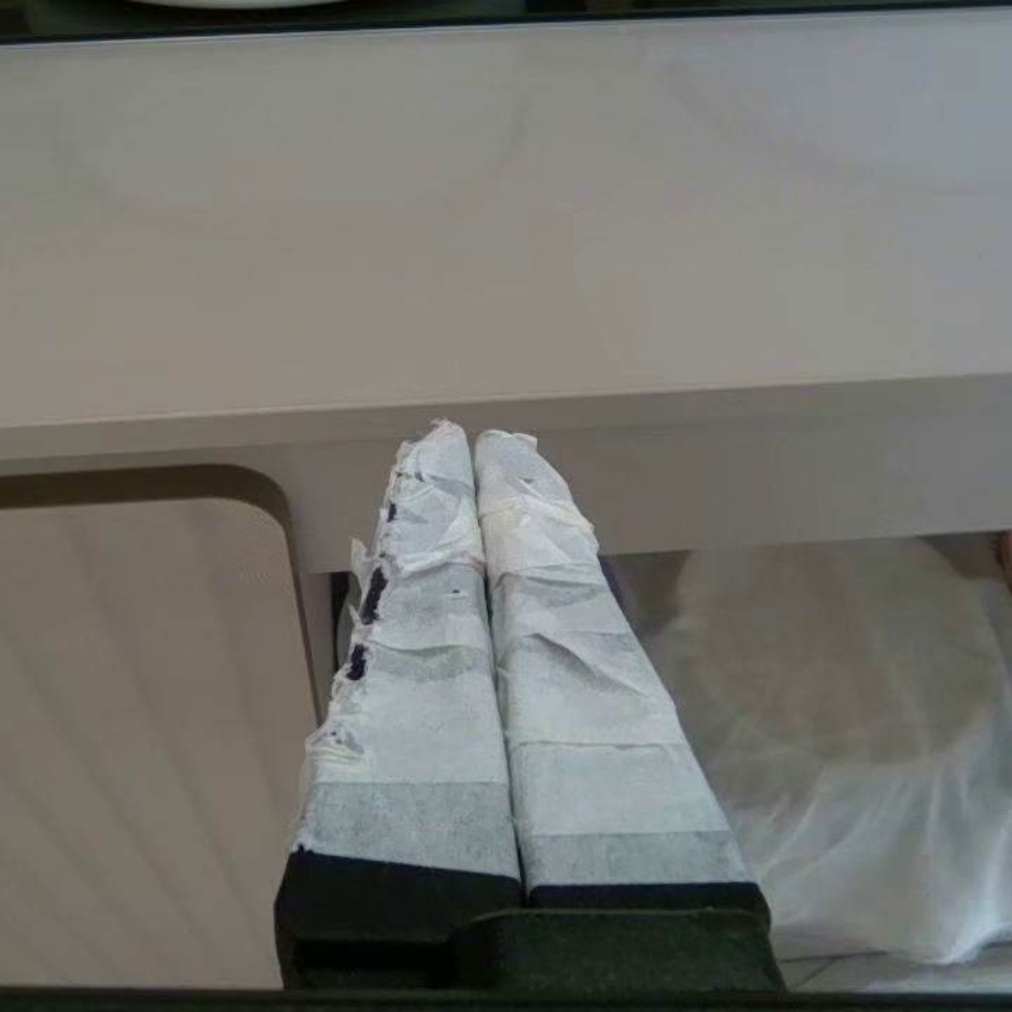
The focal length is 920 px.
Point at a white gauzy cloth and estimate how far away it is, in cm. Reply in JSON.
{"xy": [984, 796], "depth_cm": 66.9}
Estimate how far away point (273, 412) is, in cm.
28.8
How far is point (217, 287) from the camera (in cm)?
32.9
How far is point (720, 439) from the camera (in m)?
0.312
